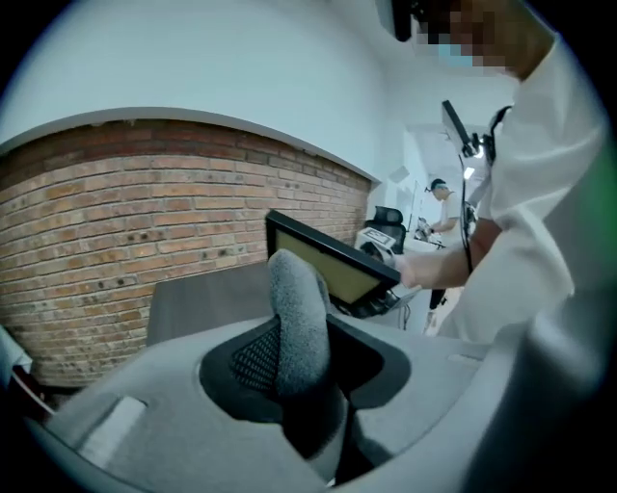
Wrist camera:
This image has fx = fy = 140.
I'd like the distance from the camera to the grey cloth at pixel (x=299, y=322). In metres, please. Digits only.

0.090

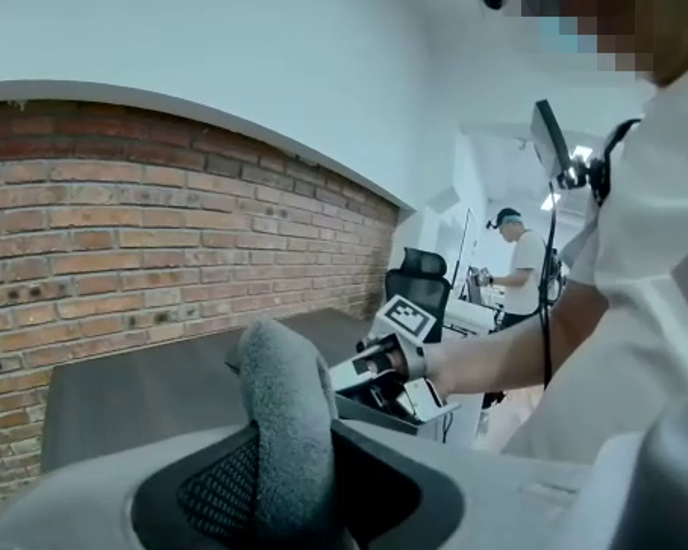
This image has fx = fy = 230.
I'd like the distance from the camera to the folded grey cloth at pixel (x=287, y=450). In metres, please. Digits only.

0.074

